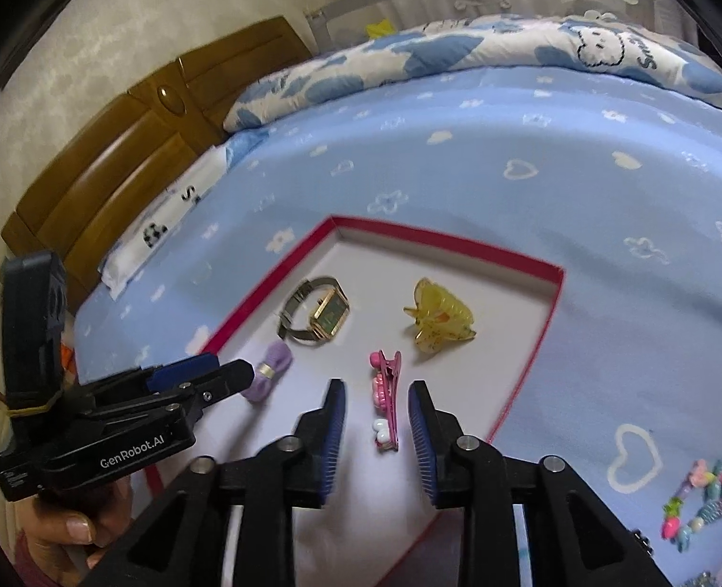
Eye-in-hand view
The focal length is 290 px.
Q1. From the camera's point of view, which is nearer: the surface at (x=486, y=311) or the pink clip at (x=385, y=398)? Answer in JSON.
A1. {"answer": "pink clip at (x=385, y=398)"}

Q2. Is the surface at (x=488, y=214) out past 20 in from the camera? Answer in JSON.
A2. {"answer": false}

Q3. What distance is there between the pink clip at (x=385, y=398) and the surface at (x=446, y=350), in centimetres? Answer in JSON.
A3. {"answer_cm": 4.9}

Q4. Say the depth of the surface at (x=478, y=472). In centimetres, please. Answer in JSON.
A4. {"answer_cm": 6.2}

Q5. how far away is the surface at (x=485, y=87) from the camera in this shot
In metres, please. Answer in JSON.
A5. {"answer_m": 0.449}

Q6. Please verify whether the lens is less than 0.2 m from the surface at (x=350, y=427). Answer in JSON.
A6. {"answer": true}

